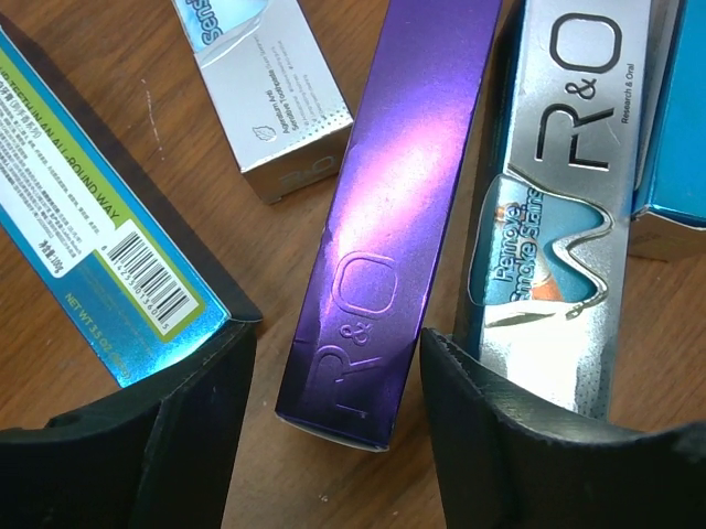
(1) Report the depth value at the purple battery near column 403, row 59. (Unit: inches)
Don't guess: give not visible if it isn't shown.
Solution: not visible
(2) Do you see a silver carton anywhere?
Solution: yes
